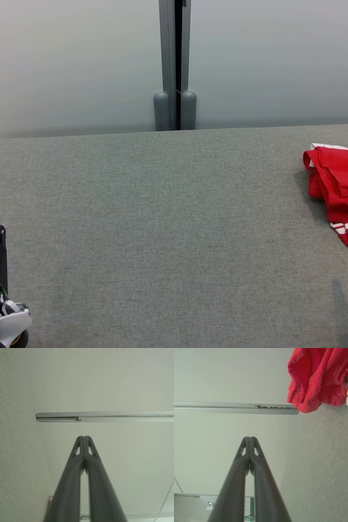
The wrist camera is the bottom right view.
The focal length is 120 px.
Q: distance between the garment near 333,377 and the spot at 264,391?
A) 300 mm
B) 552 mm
B)
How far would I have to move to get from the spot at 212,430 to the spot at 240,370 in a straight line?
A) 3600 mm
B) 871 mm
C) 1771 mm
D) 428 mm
D)
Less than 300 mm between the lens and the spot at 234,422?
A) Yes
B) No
B)
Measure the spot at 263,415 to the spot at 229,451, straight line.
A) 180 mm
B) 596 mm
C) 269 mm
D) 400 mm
D)
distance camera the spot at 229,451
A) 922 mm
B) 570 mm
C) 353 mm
A)
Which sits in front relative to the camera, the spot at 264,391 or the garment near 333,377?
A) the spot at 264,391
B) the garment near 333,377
B)
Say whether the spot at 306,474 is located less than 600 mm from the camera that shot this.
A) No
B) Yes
B)
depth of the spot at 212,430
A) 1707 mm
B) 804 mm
B)
